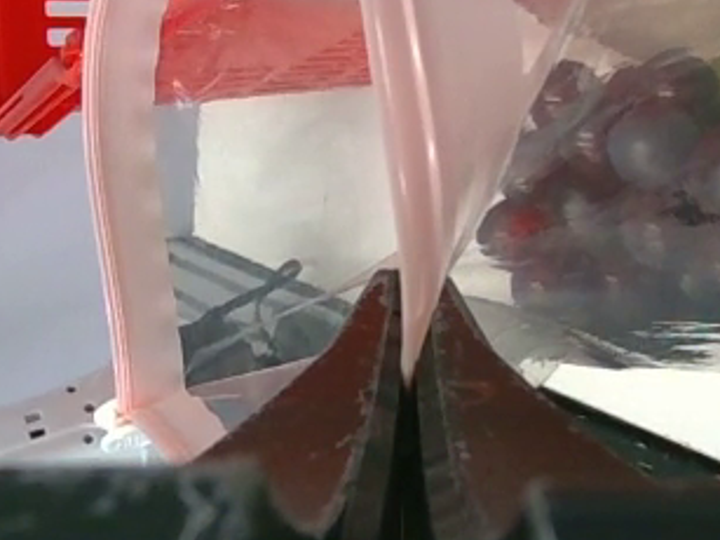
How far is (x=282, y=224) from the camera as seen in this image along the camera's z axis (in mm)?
789

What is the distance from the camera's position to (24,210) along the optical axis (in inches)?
35.70

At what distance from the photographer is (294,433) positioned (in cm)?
8.9

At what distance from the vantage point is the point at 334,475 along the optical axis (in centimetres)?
7.8

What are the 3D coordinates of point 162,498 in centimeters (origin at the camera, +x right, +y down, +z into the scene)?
(-0.7, 0.8, 3.5)

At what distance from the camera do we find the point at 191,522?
0.04 m

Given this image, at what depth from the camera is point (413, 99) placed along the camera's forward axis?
0.11 m

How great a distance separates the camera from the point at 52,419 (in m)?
0.61

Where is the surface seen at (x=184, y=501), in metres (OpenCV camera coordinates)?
(-0.006, 0.008, 0.036)

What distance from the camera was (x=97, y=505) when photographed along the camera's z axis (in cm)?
3.5

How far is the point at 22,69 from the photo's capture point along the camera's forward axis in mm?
531
